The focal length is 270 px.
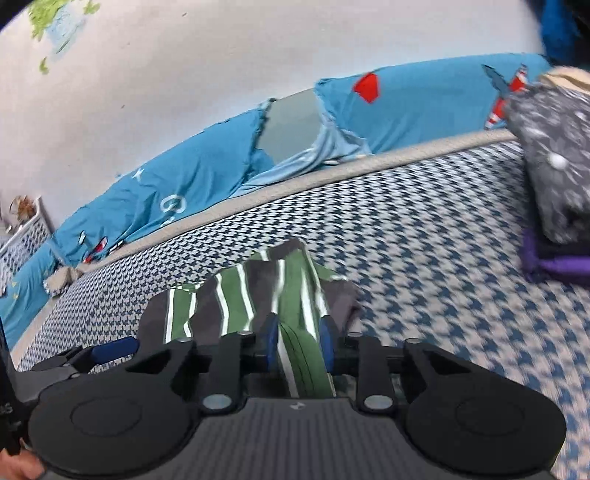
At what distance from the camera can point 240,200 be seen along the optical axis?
0.524 meters

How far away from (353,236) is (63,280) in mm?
908

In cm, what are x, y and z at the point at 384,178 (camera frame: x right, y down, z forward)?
(14.0, -12.4, 41.3)

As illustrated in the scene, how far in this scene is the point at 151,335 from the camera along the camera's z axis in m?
0.279

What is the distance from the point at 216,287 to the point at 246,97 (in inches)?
17.31

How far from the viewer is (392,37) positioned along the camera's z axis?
0.409 metres

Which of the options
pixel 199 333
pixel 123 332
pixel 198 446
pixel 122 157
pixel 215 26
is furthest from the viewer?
pixel 122 157

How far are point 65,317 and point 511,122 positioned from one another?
0.951m

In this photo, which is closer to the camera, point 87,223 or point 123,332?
point 123,332

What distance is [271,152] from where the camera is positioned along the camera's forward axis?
0.502 meters

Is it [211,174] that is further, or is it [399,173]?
[211,174]

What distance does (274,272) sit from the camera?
0.952 ft

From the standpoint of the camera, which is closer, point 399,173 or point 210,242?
point 399,173

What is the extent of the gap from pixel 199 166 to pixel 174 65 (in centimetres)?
26.8

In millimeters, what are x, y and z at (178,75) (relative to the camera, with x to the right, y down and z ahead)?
(-273, -417, 491)

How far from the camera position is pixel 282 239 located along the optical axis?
391 mm

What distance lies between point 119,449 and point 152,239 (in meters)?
0.644

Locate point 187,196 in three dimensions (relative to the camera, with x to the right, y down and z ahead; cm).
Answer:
(-24.3, -13.2, 56.8)

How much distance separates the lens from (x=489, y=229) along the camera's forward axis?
252 millimetres

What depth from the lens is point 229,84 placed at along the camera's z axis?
50.4 cm

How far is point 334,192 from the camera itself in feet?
1.421

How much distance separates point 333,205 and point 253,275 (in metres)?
0.181

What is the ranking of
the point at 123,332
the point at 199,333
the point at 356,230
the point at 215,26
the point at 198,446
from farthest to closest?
1. the point at 215,26
2. the point at 123,332
3. the point at 356,230
4. the point at 199,333
5. the point at 198,446
